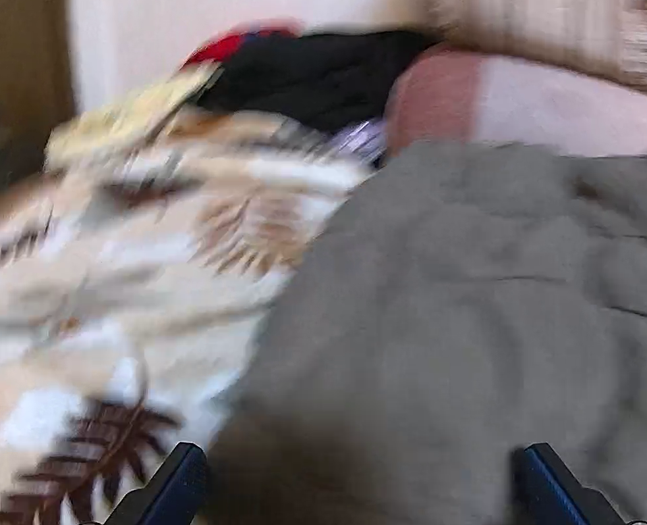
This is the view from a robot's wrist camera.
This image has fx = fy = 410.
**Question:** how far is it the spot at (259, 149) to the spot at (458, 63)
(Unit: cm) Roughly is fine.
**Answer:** 25cm

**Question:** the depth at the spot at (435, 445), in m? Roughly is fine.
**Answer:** 0.10m

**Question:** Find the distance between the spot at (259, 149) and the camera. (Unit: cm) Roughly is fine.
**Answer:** 46cm

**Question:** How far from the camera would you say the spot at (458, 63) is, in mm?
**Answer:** 411mm

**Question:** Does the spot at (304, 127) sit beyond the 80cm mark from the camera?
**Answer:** no

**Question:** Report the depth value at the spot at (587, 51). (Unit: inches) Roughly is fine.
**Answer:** 13in

